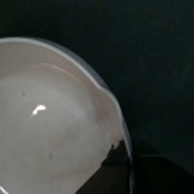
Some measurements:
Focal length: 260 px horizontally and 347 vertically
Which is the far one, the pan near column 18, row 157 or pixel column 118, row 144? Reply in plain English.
Between the pan near column 18, row 157 and pixel column 118, row 144, the object deeper in the scene is the pan near column 18, row 157.
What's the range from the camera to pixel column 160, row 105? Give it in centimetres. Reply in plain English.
From the viewpoint of this photo, pixel column 160, row 105 is 17.0 cm away.
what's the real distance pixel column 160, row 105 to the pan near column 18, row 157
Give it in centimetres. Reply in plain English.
The distance from pixel column 160, row 105 to the pan near column 18, row 157 is 9.5 cm.
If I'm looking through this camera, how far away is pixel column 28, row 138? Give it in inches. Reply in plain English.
The distance from the camera to pixel column 28, row 138 is 6.1 in.
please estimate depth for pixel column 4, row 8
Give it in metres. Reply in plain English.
The distance between the lens and pixel column 4, row 8 is 0.160 m.
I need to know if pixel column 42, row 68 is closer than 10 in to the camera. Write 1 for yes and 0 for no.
1
